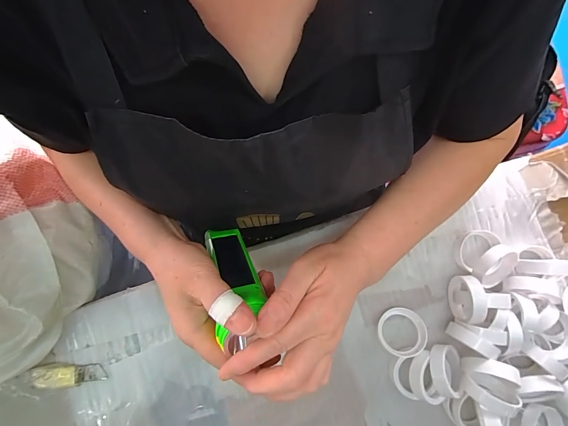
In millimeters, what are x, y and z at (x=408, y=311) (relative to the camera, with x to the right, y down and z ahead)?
(147, 117, 361)

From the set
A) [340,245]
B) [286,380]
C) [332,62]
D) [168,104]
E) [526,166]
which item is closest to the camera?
[332,62]

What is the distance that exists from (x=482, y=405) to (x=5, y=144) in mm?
556

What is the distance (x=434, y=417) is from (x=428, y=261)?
0.174 m

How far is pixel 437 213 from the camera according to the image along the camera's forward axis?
0.997ft

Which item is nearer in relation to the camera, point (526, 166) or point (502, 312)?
point (502, 312)

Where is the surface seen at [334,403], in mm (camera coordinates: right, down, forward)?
(58, 217, 350)

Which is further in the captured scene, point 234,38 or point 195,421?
point 195,421

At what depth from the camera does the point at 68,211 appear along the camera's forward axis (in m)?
0.363

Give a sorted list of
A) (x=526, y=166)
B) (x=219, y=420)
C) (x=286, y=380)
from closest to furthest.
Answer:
1. (x=286, y=380)
2. (x=219, y=420)
3. (x=526, y=166)

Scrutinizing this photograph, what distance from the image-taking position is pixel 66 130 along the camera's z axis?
0.718 feet

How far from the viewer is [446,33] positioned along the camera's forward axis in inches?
7.01

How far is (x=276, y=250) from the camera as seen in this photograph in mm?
385

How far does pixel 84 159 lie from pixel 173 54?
0.734ft

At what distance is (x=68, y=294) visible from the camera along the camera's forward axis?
0.349m

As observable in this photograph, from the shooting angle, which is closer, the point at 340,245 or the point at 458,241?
the point at 340,245

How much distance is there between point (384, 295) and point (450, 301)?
7.7 cm

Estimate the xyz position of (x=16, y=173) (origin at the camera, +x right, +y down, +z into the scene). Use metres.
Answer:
(-0.280, -0.042, 0.321)

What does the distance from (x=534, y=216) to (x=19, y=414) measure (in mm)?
649

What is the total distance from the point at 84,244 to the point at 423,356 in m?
0.414

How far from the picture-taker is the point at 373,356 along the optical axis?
1.189 feet

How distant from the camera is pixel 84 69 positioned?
180 mm

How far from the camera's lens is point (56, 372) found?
34.9 centimetres
